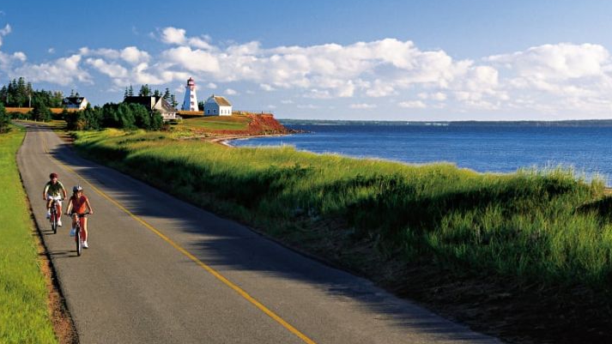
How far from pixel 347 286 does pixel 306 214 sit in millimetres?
7839

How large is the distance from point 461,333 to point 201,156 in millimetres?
30775

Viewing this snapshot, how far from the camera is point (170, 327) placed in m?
10.0

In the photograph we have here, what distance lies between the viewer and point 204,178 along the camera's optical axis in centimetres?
3078

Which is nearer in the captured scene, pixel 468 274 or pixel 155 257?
pixel 468 274

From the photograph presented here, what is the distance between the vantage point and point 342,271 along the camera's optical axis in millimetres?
14433

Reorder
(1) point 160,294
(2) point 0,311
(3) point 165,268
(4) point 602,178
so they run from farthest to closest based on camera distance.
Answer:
(4) point 602,178, (3) point 165,268, (1) point 160,294, (2) point 0,311

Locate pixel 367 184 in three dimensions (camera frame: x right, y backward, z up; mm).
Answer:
(2264, -21013, -472)

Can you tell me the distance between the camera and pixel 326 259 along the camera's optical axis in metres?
15.9

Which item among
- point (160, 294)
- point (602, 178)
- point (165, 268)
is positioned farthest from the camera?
point (602, 178)

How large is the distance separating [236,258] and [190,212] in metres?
9.66

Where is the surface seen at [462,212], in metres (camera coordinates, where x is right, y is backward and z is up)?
(4.17, -15.32, -1.08)

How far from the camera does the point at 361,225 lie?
685 inches

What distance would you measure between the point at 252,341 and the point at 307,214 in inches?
443

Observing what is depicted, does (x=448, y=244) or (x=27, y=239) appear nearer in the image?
(x=448, y=244)

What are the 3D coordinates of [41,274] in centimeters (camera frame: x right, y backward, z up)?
(-626, -1364, -242)

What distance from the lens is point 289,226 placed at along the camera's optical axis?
19558 millimetres

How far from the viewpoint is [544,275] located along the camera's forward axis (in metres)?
11.0

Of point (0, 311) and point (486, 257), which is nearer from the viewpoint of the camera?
point (0, 311)

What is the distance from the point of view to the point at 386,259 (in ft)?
48.4

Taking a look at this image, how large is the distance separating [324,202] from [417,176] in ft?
12.8

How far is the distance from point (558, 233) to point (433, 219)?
371 centimetres

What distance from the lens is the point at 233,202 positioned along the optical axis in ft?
84.3
